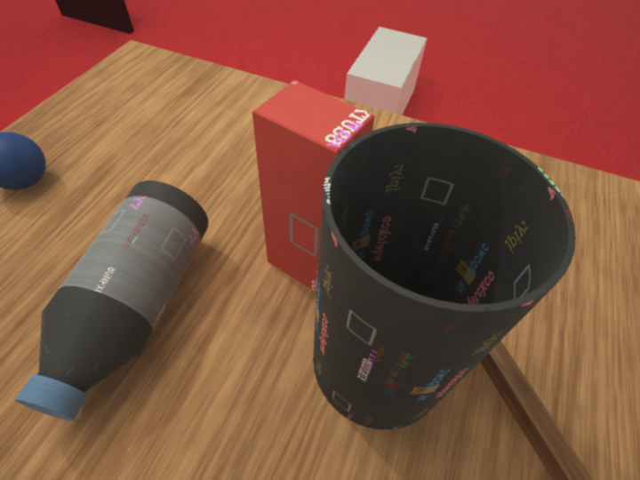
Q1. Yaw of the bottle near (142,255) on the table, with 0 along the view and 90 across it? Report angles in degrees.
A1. 10

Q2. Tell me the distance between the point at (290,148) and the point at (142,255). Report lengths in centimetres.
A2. 11

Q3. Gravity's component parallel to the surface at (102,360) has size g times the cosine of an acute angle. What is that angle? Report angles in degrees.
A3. 21

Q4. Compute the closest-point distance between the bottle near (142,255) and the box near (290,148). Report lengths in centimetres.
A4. 5

